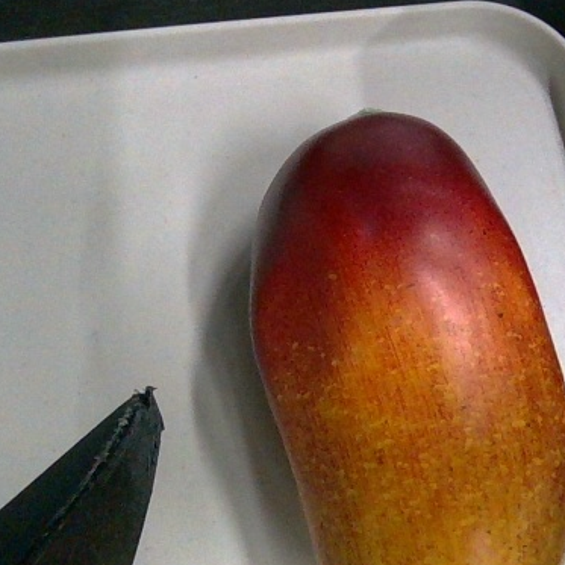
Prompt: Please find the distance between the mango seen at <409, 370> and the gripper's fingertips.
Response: 0.8 centimetres.

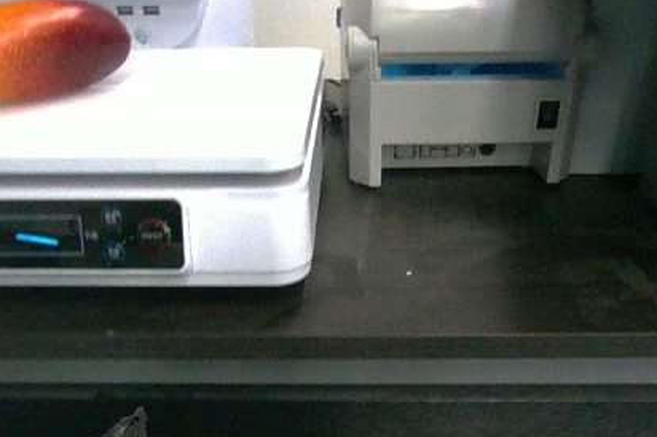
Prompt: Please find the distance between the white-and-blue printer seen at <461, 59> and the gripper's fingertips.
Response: 41.0 centimetres.

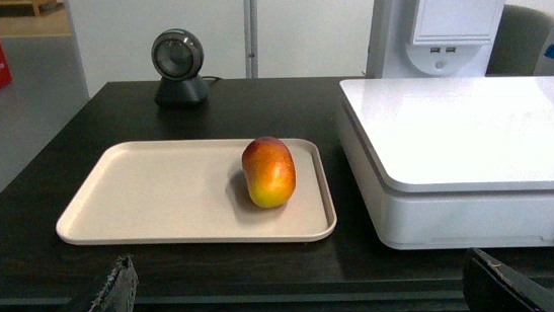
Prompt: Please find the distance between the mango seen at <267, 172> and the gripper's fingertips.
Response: 34.9 centimetres.

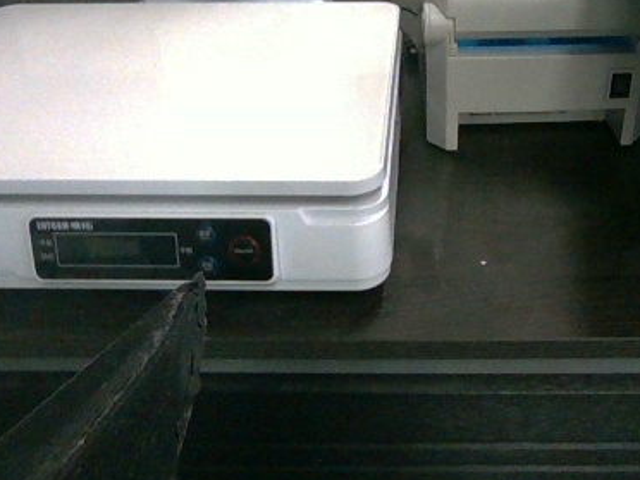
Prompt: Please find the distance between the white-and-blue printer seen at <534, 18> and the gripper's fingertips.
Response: 41.9 centimetres.

